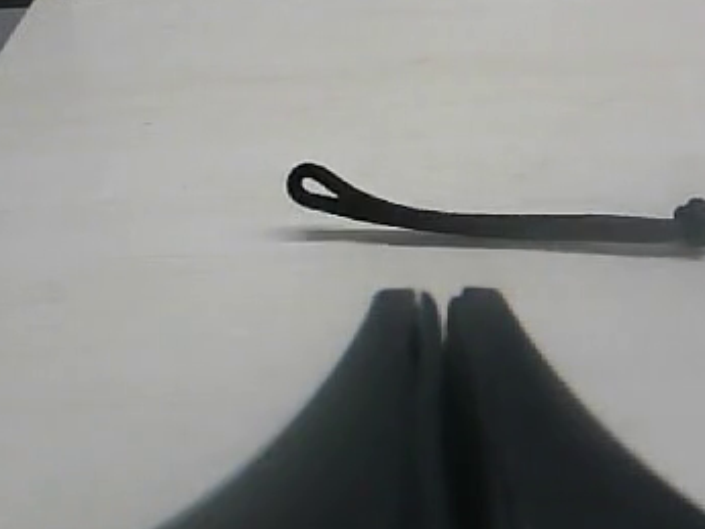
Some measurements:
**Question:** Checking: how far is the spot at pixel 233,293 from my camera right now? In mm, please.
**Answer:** approx. 425 mm

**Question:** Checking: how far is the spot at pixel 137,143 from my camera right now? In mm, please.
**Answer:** approx. 522 mm

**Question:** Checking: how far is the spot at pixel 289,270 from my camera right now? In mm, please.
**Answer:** approx. 432 mm

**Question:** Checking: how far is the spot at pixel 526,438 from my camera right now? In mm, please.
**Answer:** approx. 82 mm

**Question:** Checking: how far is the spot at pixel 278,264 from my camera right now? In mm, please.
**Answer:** approx. 437 mm

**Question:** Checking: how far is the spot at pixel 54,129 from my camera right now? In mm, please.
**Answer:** approx. 539 mm

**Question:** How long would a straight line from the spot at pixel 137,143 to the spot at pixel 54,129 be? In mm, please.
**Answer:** approx. 50 mm

